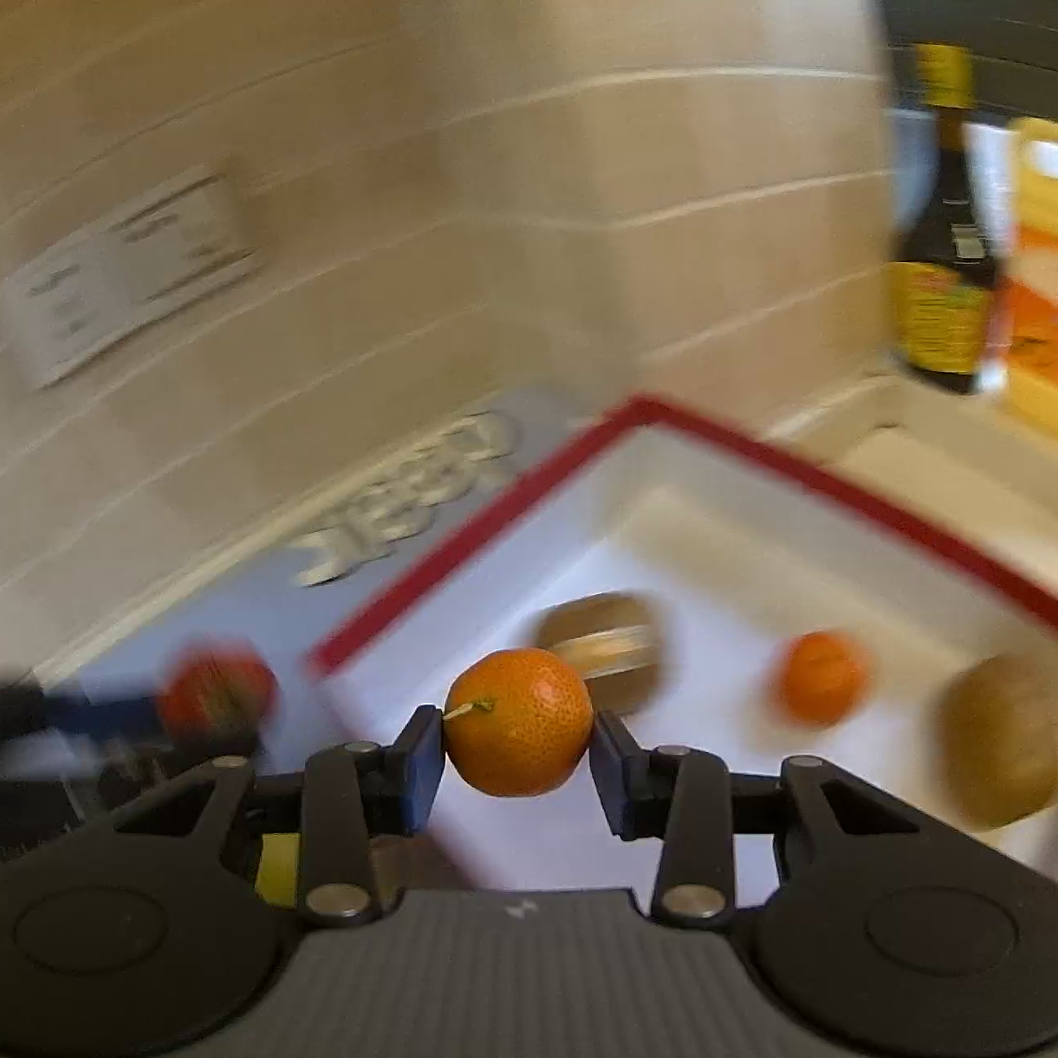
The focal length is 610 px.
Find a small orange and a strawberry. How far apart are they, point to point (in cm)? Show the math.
Small orange: at (518, 719), depth ≈ 12.0 cm
Strawberry: at (216, 688), depth ≈ 16.3 cm
Gap across the image ≈ 9.1 cm
Depth gap = 16.3 - 12.0 = 4.3 cm
Total distance = √(gap across the image² + depth gap²) = √(9.1² + 4.3²) = 10.1 cm
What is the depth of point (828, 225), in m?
0.31
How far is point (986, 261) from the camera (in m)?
0.29
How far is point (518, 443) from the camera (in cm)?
40.5
